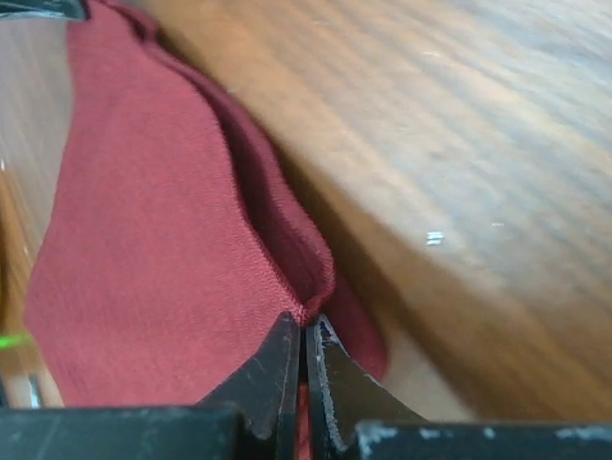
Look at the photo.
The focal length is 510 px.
0.08 metres: is the surface at x=63, y=423 farther than that from the camera? Yes or no?
no

Is it the surface at x=203, y=94 or the surface at x=243, y=369 that's closer to the camera?
surface at x=243, y=369

Given 0.32 metres, is the surface at x=521, y=293 nearer the camera than that? Yes or no?
yes

